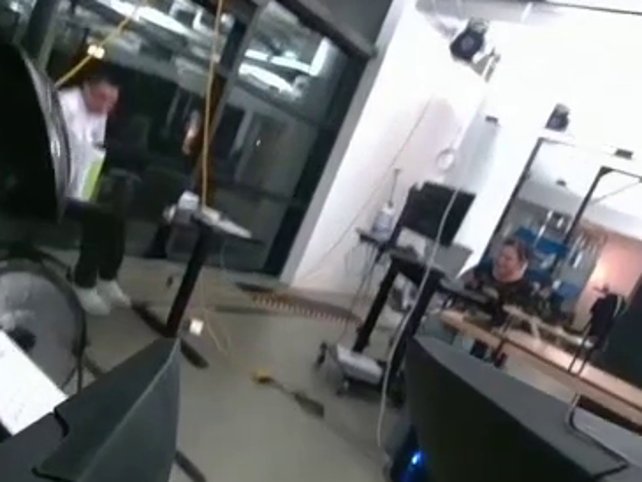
I'd like the distance from the camera to the point at [465, 152]. Tell me briefly.

The depth is 5.32 m.

Compare the depth of the point at [13, 136] and the point at [296, 206]; which is closer to the camera? Tell me briefly.

The point at [13, 136], I think.

Distance from the point at [118, 350] to the point at [282, 131]? Tell me briefly.

Close to 2.71 m.

Please tell me the depth of the point at [482, 67] as seen from the camera. Tell me briefly.

The depth is 5.21 m.

